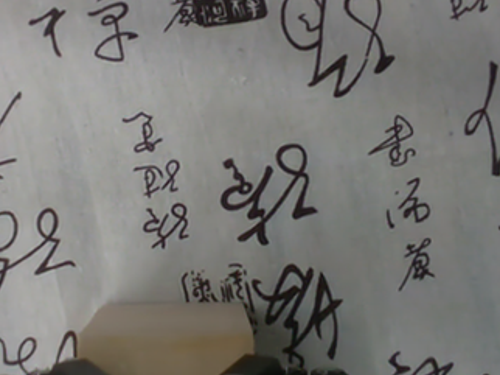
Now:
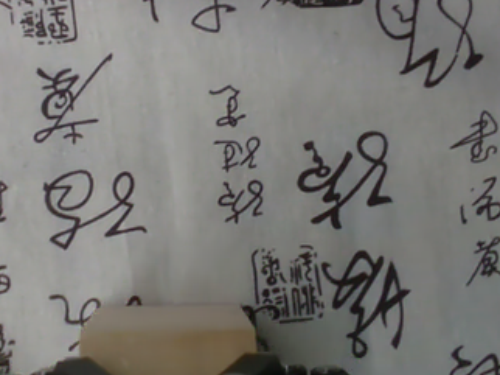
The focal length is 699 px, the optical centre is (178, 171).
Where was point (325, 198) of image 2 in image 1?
[249, 215]
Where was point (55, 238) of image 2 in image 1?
out of view
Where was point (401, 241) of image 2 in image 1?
[330, 252]
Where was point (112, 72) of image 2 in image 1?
[24, 110]
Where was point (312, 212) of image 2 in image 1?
[238, 230]
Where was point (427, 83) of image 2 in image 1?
[337, 92]
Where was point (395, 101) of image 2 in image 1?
[307, 113]
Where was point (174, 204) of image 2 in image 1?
[99, 237]
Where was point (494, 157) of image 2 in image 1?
[414, 160]
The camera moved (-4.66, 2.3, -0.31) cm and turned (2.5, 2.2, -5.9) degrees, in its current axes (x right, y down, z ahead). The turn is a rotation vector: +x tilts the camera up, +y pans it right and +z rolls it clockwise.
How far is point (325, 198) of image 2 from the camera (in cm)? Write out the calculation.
Same point in image 1: (249, 215)
Lens distortion: small
With the camera's turn undone = (249, 215) rotated by (-2.5, -2.2, 5.9) degrees = (216, 251)
Parallax in x = 216 - 325 = -109 px
Pixels from centre = 216 - 178 = 38 px
Depth = (focal length * move right - pixels from centre * move ahead) / parallax = (699 * (-4.66) - 38 * (-0.31)) / (-109) = (-3257.34 - (-11.78)) / (-109) = -3245.56 / (-109) = 29.8 cm
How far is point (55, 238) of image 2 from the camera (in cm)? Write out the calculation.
Same point in image 1: out of view, so can't triangulate
Estimated depth: about 29.9 cm
